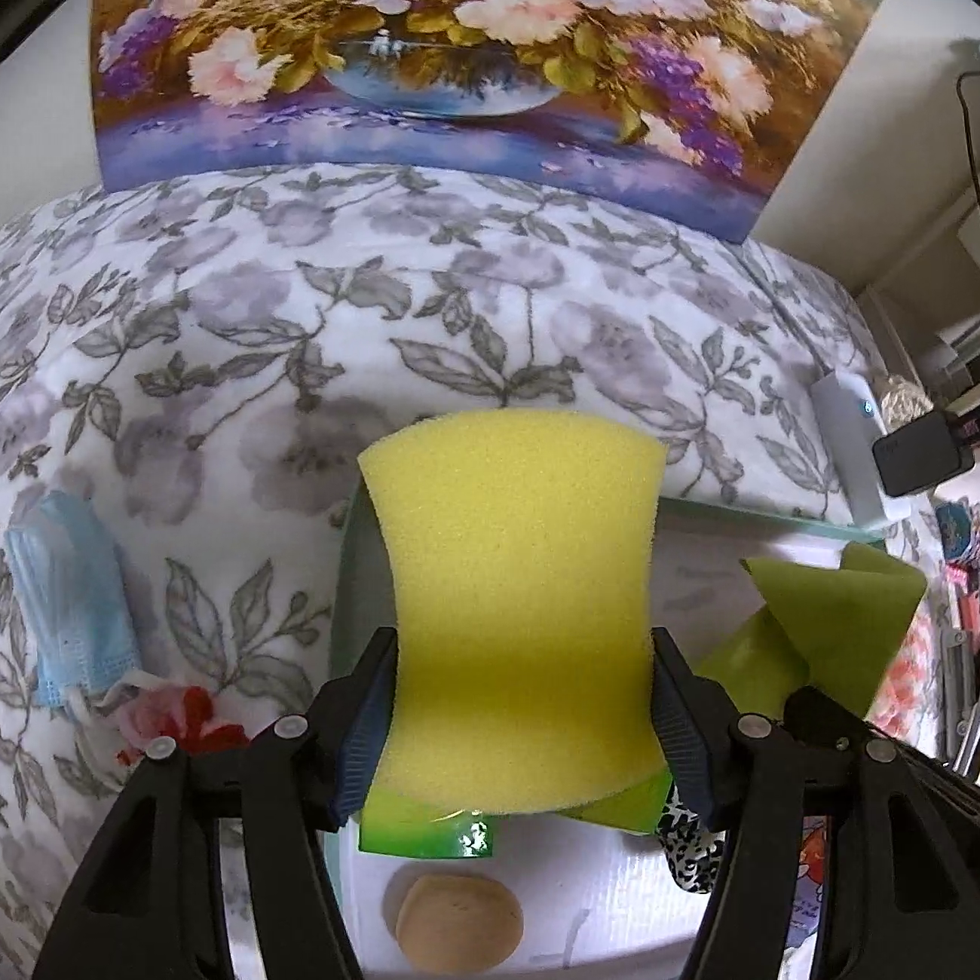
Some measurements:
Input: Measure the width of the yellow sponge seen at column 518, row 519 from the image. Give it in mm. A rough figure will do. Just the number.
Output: 59
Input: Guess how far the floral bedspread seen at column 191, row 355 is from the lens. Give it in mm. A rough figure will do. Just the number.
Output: 187
